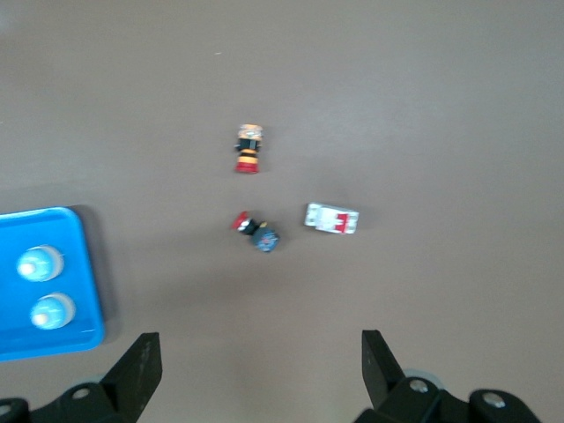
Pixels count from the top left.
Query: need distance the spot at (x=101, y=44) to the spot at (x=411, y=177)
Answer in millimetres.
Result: approx. 569 mm
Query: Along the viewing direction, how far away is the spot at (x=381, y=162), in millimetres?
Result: approx. 577 mm
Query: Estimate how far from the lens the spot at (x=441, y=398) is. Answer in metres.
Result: approx. 0.100 m
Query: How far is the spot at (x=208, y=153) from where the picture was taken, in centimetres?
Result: approx. 58.6 cm
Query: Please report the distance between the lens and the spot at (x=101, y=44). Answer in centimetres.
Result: approx. 57.0 cm
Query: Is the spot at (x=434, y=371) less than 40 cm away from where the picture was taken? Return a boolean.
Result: false
